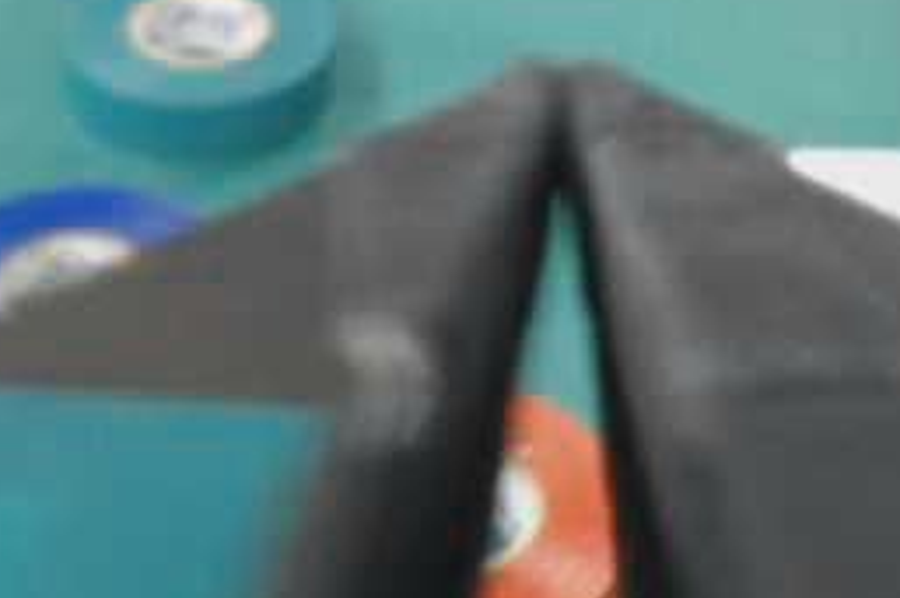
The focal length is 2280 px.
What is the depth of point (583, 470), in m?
0.477
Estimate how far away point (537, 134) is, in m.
0.137
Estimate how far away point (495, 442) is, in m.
0.136
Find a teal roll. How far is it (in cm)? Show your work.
Location: (201, 57)
Opposite edges: (68, 57), (330, 57)
Span in pixels = 330 - 68 = 262 px
Real span: about 6.8 cm
Depth = focal length * real span / span in pixels = 2280 * 6.8 / 262 = 59.2 cm
